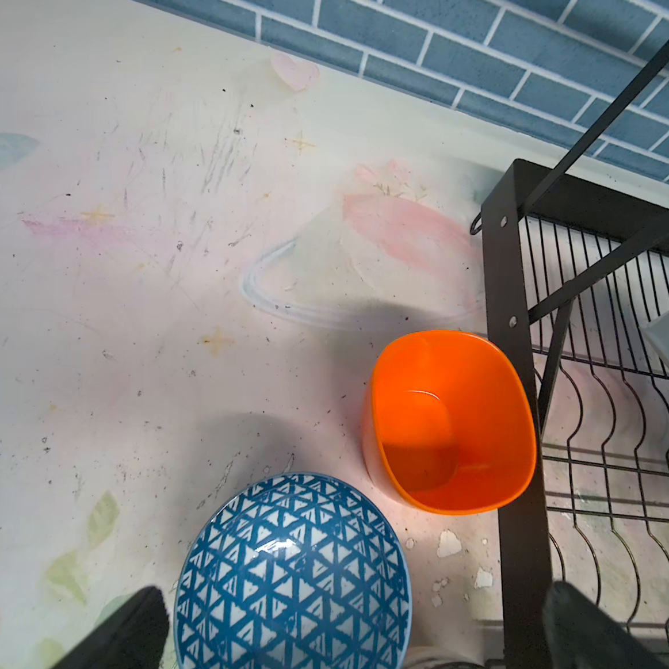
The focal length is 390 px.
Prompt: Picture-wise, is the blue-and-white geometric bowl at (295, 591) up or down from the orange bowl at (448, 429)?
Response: down

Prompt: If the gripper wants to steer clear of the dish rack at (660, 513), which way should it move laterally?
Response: left

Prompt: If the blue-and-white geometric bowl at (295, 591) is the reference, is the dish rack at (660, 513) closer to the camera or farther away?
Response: farther

